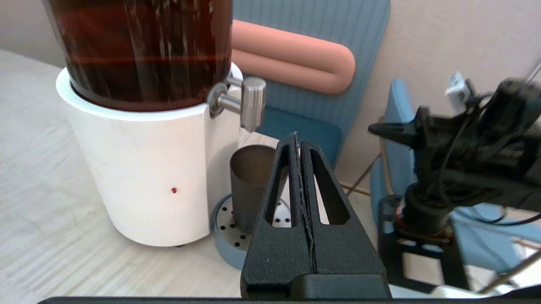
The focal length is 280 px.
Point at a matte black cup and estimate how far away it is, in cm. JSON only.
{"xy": [252, 158], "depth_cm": 38.5}
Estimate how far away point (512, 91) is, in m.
0.34
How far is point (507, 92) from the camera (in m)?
0.34
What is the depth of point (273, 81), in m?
1.30
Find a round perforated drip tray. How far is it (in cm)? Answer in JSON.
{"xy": [231, 239], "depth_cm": 39.2}
